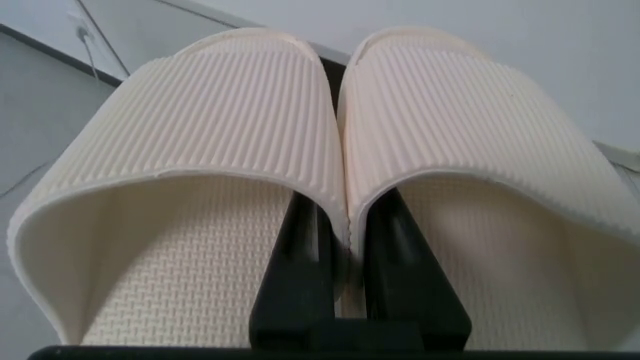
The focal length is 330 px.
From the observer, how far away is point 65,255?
0.143 meters

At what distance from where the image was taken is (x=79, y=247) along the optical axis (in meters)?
0.148

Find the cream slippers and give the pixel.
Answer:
(240,119)
